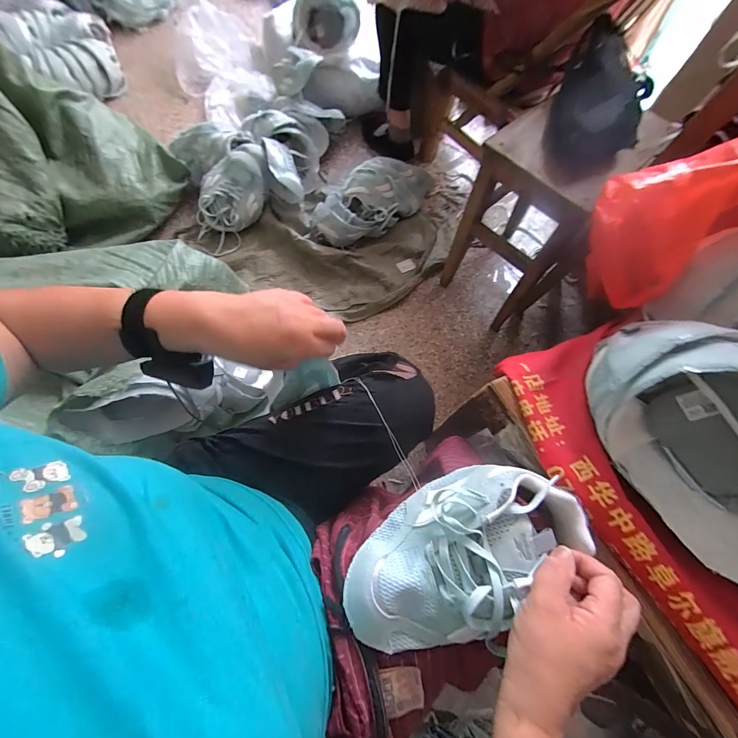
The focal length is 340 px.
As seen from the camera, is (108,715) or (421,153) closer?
(108,715)

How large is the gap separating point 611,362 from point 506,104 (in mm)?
835

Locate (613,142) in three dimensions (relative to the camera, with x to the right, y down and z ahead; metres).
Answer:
(0.410, -0.379, 0.570)

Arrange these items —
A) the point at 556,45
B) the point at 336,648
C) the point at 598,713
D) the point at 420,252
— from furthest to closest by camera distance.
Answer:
the point at 420,252, the point at 556,45, the point at 598,713, the point at 336,648

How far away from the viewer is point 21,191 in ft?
2.634

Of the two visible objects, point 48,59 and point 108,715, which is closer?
point 108,715

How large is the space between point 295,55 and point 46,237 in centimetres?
91.5

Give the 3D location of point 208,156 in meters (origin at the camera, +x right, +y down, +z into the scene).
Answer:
(-0.496, -0.656, 1.052)

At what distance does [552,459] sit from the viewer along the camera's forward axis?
36.0cm

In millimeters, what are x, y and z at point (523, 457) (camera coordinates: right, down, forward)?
(181, 104, 399)

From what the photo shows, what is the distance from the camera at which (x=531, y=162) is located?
0.584m

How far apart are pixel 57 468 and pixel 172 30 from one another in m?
2.047

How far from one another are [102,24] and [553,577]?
2237 mm

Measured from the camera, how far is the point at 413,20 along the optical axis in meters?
0.833

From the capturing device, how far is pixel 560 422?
1.256 ft

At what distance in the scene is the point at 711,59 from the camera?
0.661m

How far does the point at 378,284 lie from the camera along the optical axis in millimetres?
1007

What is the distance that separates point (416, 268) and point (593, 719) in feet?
3.381

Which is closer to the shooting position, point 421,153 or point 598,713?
point 598,713

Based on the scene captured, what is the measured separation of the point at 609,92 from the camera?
570 mm

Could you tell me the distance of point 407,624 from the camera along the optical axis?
30.2cm

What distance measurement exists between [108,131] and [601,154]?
121.8cm

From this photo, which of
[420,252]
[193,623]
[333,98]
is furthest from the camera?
[333,98]
